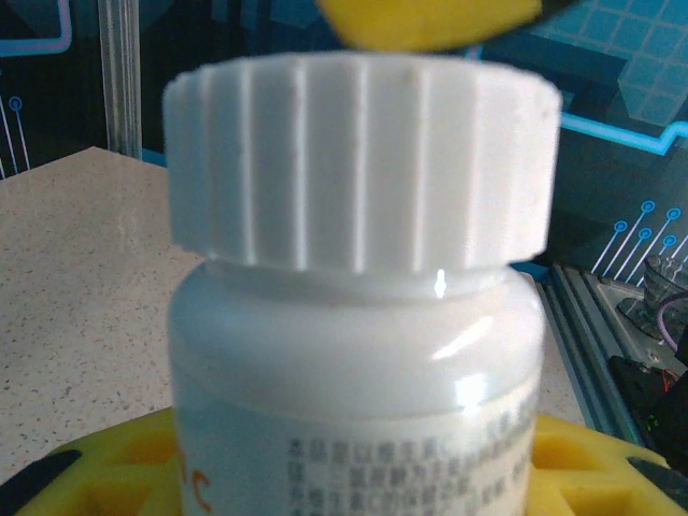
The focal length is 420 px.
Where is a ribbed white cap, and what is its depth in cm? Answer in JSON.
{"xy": [359, 163], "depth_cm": 4.5}
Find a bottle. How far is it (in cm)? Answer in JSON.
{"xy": [357, 194], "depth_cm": 4.6}
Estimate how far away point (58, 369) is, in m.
0.31
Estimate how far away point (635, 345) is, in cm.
51.1
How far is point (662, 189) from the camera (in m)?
0.57
